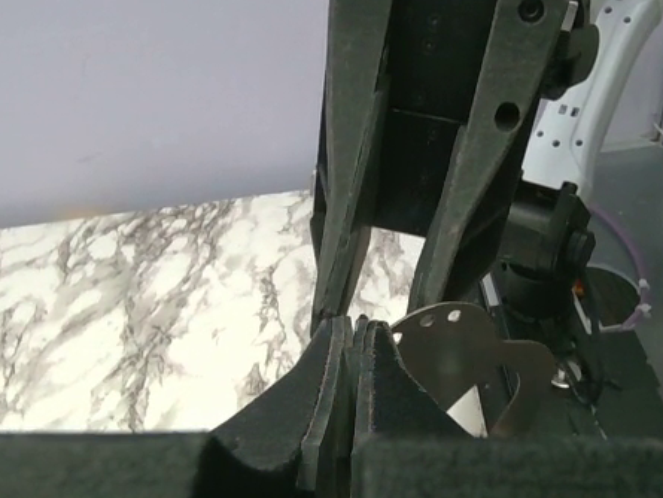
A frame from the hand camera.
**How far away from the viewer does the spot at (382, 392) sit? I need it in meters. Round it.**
0.10 m

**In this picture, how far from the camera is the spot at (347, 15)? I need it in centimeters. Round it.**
18 cm

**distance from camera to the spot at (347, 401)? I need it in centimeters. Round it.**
12 cm

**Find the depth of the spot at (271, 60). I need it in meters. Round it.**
0.73 m

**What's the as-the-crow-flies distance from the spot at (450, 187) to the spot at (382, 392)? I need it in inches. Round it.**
4 in

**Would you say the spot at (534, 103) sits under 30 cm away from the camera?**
yes

